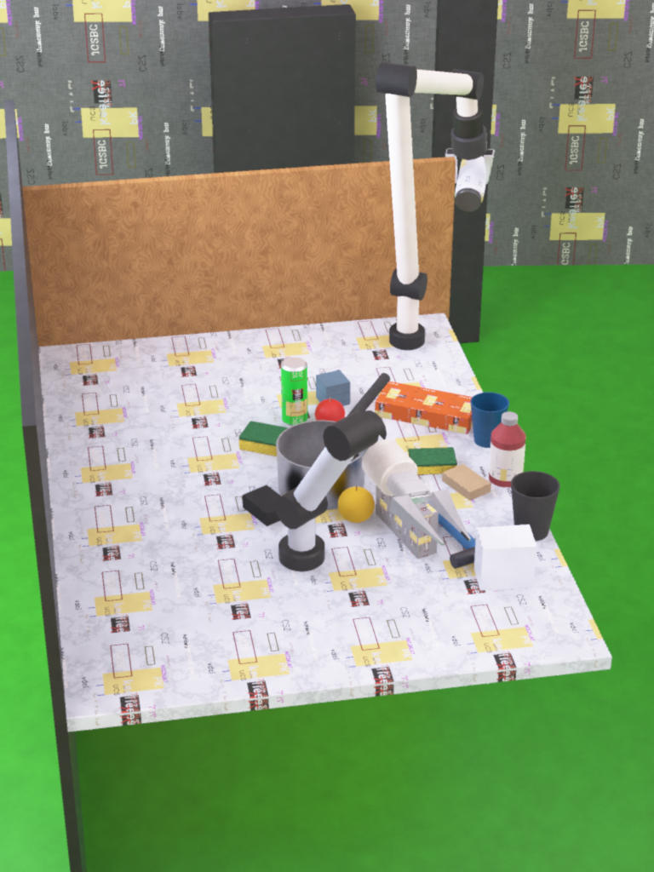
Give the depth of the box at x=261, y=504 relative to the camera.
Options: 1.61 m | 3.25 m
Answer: 3.25 m
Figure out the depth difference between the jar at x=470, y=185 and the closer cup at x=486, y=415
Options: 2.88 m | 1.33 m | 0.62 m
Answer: 0.62 m
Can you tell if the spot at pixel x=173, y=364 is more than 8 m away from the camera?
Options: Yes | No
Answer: No
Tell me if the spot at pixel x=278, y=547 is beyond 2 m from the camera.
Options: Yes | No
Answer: Yes
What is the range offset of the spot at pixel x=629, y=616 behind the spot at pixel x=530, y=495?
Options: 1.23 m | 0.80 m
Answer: 1.23 m
